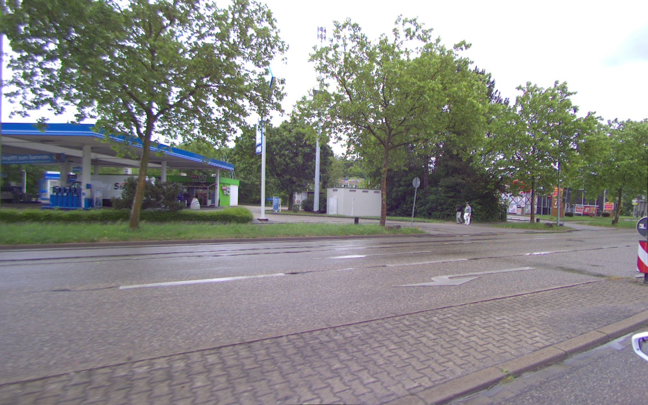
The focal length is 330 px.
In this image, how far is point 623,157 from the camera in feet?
116

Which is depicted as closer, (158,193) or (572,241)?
(572,241)

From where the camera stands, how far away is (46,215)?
15507 millimetres

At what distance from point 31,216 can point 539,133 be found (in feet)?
103

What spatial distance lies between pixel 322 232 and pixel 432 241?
16.5 feet

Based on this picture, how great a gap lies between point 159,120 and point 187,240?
729 cm

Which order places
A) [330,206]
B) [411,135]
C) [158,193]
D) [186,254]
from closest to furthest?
1. [186,254]
2. [158,193]
3. [411,135]
4. [330,206]

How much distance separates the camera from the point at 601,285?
6465 mm

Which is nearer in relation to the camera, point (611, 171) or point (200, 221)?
point (200, 221)

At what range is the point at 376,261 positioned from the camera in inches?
356

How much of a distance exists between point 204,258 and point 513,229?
21640 mm

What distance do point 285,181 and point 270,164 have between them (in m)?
2.73

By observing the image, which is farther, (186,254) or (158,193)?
(158,193)

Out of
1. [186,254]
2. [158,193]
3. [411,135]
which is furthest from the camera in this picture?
[411,135]

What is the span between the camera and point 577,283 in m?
6.40

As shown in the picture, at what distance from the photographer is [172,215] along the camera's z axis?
18.0 metres

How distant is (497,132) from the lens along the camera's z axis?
87.0 feet

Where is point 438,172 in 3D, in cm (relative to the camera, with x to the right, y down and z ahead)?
(1224, -340, 3629)

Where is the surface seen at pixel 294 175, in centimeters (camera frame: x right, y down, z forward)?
(-329, -288, 3357)

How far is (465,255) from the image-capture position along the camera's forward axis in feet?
34.1

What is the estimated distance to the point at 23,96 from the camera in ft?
40.8

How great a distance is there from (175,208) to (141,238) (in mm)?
6186

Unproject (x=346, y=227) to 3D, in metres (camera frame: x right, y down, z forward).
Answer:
(1.00, 1.11, 17.12)
